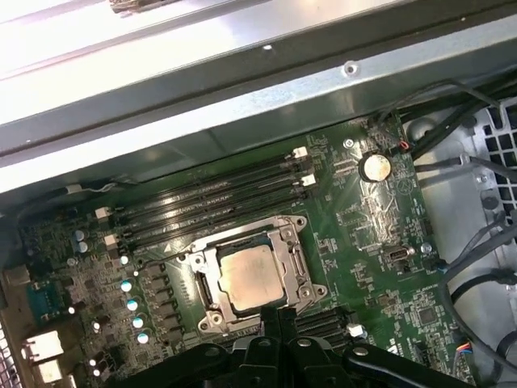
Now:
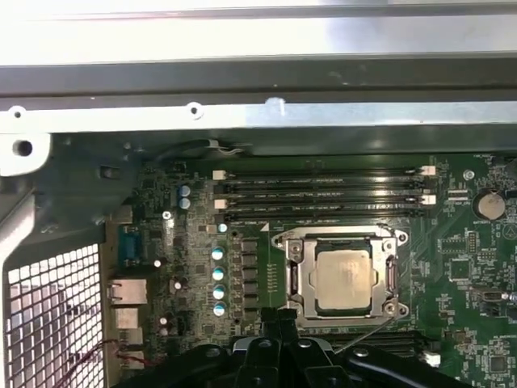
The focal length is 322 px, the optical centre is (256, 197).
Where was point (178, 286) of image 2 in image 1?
[97, 326]
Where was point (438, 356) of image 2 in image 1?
[359, 326]
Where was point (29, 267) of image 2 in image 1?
out of view
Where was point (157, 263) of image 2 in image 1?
[71, 310]
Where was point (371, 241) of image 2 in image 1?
[269, 233]
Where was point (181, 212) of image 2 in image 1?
[85, 255]
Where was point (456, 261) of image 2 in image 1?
[360, 229]
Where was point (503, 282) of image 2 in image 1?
[411, 237]
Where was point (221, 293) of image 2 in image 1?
[140, 321]
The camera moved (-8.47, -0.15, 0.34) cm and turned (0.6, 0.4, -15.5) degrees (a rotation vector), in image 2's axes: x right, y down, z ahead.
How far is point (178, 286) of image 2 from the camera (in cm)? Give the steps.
Match in image 1: (97, 326)
Lens distortion: small
Corrected for the turn = (97, 326) rotated by (-0.6, -0.4, 15.5) degrees = (64, 282)
Disparity in x = 64 − 178 = -114 px
Pixels from centre = 64 − 256 = -192 px
Depth = (focal length × move right − pixels from centre × move ahead) / disparity = (322 × (-8.47) − (-192) × 0.34) / (-114) = (-2727.34 − (-65.28)) / (-114) = -2662.06 / (-114) = 23.4 cm
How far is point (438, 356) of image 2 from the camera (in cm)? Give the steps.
Match in image 1: (359, 326)
Lens distortion: small
Corrected for the turn = (359, 326) rotated by (-0.6, -0.4, 15.5) degrees = (318, 352)
Disparity in x = 318 − 438 = -120 px
Pixels from centre = 318 − 256 = 62 px
Depth = (focal length × move right − pixels from centre × move ahead) / disparity = (322 × (-8.47) − 62 × 0.34) / (-120) = (-2727.34 − 21.08) / (-120) = -2748.42 / (-120) = 22.9 cm
